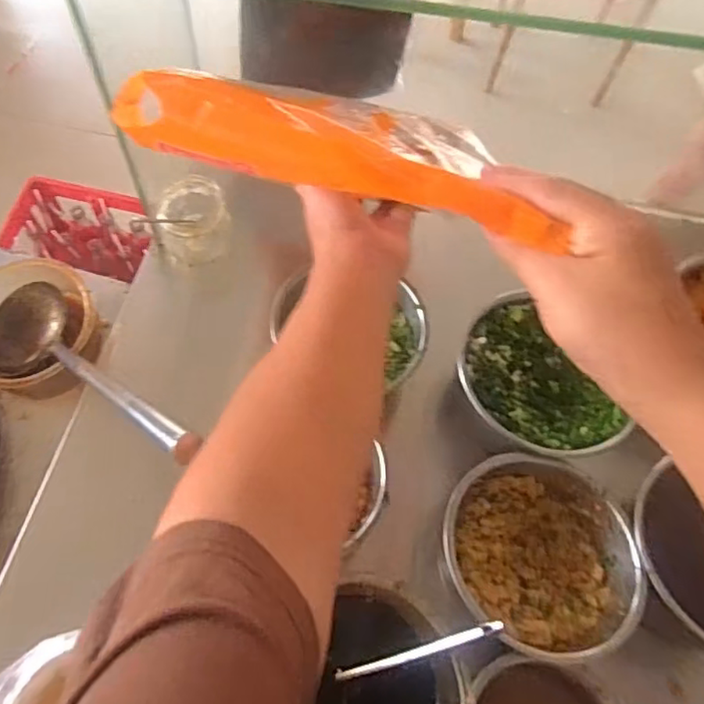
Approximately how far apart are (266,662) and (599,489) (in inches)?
15.94

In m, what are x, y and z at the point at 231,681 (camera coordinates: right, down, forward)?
(-0.046, 0.115, 0.230)

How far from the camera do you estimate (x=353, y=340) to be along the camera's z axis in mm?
395

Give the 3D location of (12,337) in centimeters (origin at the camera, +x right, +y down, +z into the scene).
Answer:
(-40.5, -1.9, 66.5)

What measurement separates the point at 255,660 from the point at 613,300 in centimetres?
21.4

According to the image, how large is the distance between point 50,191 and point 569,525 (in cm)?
99.7

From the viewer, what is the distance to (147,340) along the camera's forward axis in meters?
0.722

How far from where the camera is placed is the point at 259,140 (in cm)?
32.1

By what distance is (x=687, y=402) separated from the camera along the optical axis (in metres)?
0.286

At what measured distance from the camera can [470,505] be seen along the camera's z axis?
59.5 cm

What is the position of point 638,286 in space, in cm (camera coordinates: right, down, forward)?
(12.3, -3.3, 29.4)

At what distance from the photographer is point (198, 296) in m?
0.786

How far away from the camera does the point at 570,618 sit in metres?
0.573

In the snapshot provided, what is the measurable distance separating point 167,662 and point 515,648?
374 mm

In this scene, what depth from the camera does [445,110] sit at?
6.048 feet

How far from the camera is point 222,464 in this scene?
30.6 cm

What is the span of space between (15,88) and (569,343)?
203.8cm
